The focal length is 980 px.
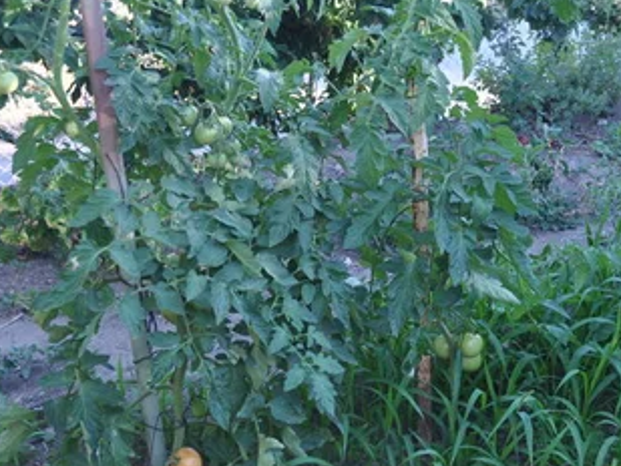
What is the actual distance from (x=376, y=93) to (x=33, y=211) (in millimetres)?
2793

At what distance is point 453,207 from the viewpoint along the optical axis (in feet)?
8.50

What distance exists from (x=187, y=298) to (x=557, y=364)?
4.56ft

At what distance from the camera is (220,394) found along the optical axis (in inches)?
97.9

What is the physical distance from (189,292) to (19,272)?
2963 mm

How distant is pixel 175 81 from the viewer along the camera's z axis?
2557mm

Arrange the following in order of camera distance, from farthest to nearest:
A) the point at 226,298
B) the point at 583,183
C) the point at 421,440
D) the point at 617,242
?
1. the point at 583,183
2. the point at 617,242
3. the point at 421,440
4. the point at 226,298

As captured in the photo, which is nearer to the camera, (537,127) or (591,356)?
(591,356)

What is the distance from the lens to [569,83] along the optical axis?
7.24m

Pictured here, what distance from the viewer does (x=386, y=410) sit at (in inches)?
117

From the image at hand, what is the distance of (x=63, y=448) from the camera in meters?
2.64

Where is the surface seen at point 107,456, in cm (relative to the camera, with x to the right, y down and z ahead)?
(-50, 56, 253)

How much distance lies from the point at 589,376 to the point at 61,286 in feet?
5.40

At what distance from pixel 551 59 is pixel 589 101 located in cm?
51

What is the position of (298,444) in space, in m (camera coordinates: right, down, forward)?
(-0.03, 0.56, 2.64)

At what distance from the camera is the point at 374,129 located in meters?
2.48

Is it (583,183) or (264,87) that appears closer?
(264,87)

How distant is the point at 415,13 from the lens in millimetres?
2436

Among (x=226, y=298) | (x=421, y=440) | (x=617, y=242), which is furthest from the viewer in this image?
(x=617, y=242)

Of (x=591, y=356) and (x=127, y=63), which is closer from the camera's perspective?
(x=127, y=63)

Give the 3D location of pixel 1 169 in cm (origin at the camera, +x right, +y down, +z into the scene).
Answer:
(-236, -49, 789)

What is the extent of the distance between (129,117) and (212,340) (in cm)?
59

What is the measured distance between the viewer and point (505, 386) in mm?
3112
